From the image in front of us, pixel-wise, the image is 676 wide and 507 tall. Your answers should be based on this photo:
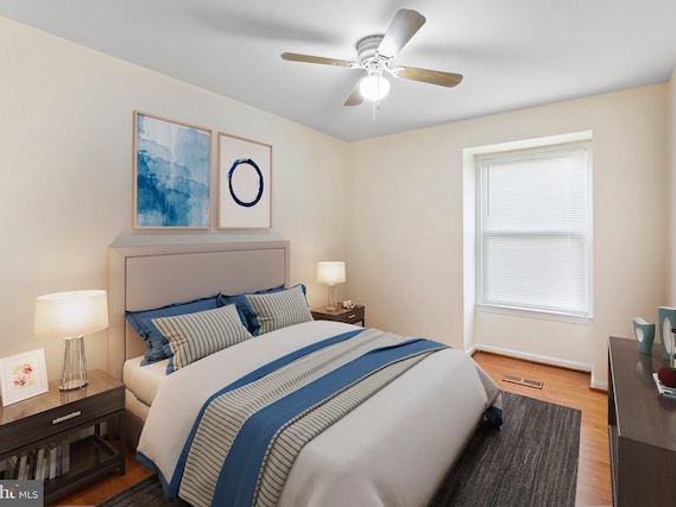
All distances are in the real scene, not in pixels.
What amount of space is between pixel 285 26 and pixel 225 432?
224 cm

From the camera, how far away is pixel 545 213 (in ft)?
12.5

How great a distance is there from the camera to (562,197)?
3.71 meters

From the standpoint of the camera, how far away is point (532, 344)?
12.9ft

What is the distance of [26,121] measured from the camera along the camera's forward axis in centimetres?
215

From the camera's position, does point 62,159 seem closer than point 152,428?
No

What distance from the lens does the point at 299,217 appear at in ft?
13.1

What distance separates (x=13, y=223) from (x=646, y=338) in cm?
377

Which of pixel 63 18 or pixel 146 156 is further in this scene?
pixel 146 156

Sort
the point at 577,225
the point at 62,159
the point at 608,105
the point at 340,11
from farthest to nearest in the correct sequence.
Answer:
1. the point at 577,225
2. the point at 608,105
3. the point at 62,159
4. the point at 340,11

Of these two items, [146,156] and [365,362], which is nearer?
[365,362]

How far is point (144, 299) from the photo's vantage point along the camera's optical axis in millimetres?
2583

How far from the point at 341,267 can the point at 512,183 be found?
2.17 meters

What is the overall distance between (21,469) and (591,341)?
4.64 m

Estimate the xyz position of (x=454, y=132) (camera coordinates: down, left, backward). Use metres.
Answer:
(-1.34, -1.29, -3.88)

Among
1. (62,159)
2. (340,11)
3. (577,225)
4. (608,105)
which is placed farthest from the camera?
(577,225)

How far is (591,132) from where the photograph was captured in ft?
10.4

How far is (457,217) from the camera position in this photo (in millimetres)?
3906

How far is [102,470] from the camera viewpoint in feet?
6.74

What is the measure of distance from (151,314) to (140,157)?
1.17m

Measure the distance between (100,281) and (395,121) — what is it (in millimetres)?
3113

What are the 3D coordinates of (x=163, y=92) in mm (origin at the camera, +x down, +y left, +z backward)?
(-1269, 1370, -2775)

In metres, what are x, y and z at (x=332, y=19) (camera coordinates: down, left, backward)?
(-1.33, 0.03, -2.01)
